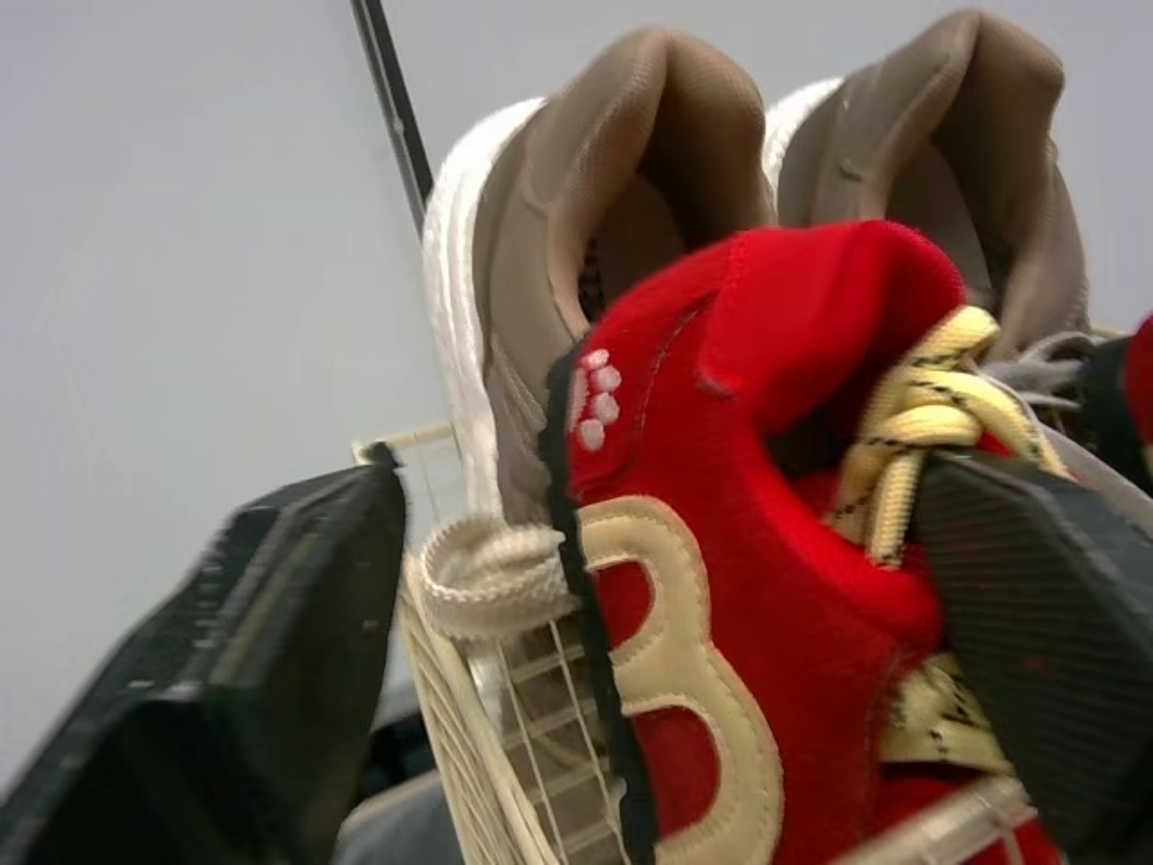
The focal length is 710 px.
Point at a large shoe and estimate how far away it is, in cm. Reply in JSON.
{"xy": [746, 413], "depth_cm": 9.3}
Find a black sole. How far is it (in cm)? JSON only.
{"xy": [202, 685], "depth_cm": 5.6}
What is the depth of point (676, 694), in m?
0.102
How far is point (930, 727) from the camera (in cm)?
8.6
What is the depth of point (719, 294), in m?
0.097
